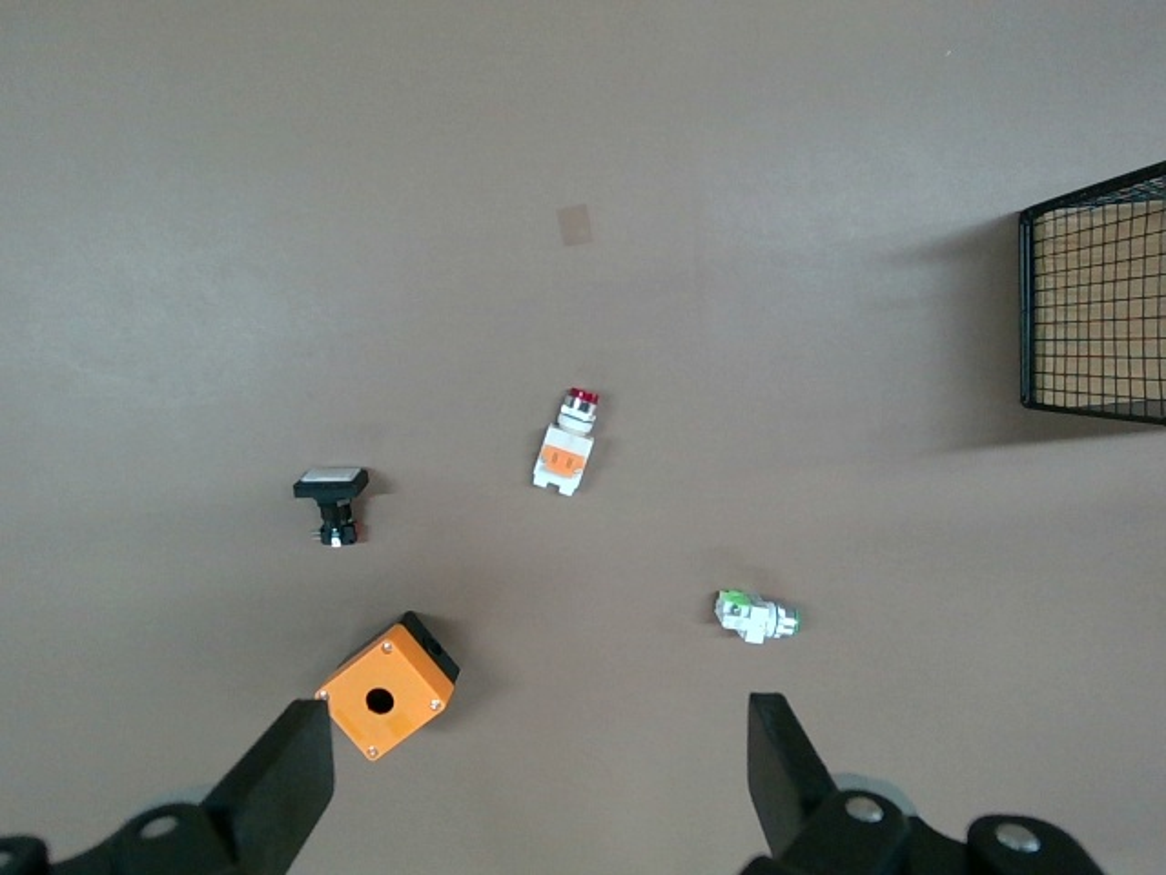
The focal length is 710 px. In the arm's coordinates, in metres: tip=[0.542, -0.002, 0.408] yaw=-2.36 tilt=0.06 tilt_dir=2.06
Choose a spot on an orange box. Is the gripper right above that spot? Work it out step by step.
Orange box: pixel (394, 684)
Where the gripper would land: (583, 454)
Gap right in the image: about -0.147 m
Gap up in the image: about -0.168 m
Image right, in the arm's axes = (cos(yaw), sin(yaw)) = (cos(-2.36), sin(-2.36)) = (-0.710, -0.704)
Image up, in the arm's axes = (-sin(yaw), cos(yaw)) = (0.704, -0.710)
Move = gap right * image right + gap up * image up = -0.147 * (-0.710, -0.704) + (-0.168) * (0.704, -0.710) = (-0.014, 0.223) m
Target = tip + move = (0.542, -0.002) + (-0.014, 0.223) = (0.528, 0.221) m
Length of the move = sqrt((-0.014)^2 + 0.223^2) = 0.223 m
Lined up (within 0.02 m)? 0.223 >= 0.02, so no
